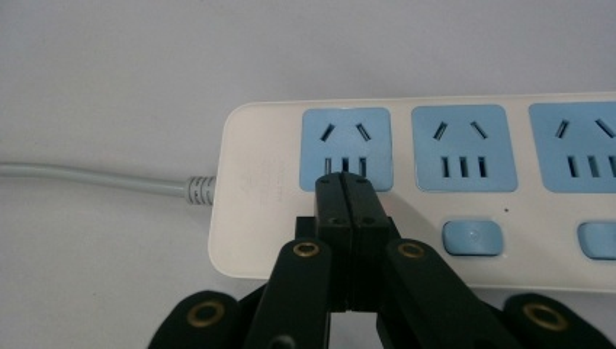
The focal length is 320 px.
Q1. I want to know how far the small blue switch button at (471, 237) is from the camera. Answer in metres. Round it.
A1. 0.10 m

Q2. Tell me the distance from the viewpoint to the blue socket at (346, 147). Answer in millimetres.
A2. 117 mm

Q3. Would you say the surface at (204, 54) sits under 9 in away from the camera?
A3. yes

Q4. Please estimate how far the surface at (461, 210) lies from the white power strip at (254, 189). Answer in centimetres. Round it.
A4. 7 cm

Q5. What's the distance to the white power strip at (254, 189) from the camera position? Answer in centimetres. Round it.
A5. 12 cm

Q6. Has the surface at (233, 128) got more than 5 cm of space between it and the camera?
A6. yes

